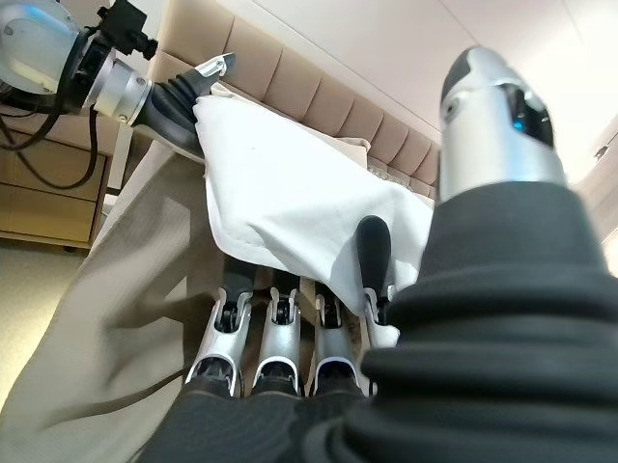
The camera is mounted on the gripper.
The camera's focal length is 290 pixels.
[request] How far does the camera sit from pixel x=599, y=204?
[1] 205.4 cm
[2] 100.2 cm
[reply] 1
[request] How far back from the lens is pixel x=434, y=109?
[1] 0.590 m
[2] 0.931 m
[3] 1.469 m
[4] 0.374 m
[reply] 3
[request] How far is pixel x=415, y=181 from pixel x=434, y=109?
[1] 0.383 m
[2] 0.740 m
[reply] 1
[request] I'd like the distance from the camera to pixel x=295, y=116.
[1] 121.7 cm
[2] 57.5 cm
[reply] 1
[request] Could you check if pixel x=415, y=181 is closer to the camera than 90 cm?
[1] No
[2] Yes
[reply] 1
